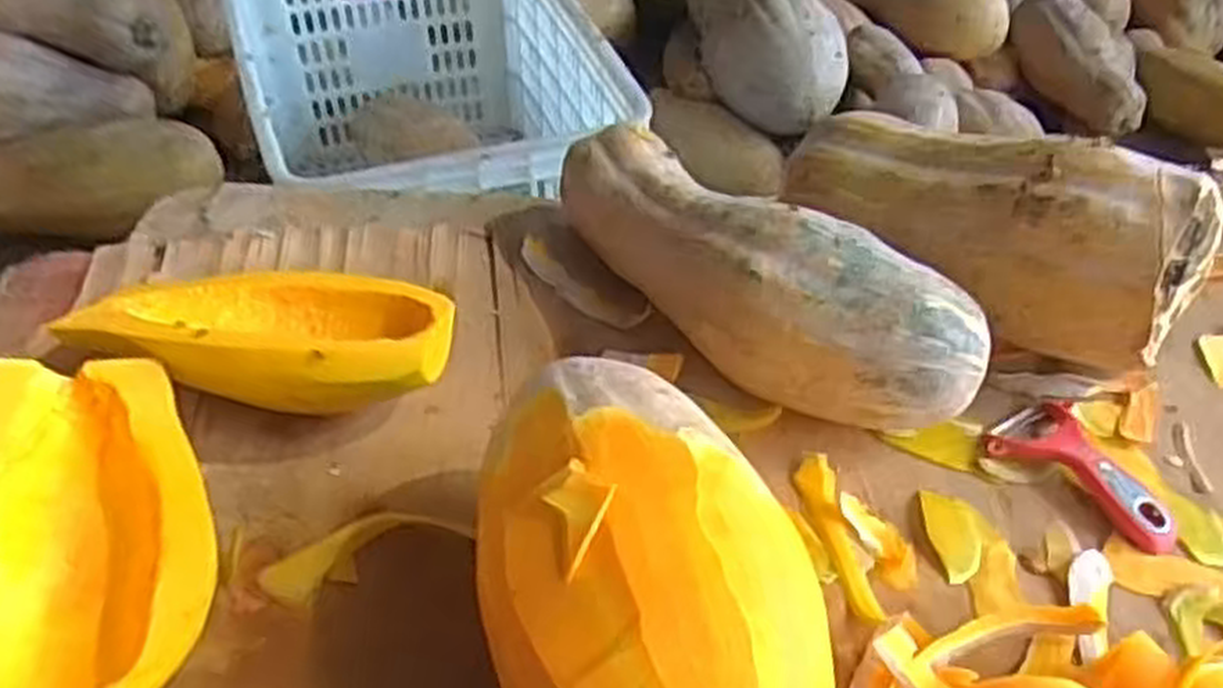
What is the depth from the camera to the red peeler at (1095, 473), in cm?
65.9
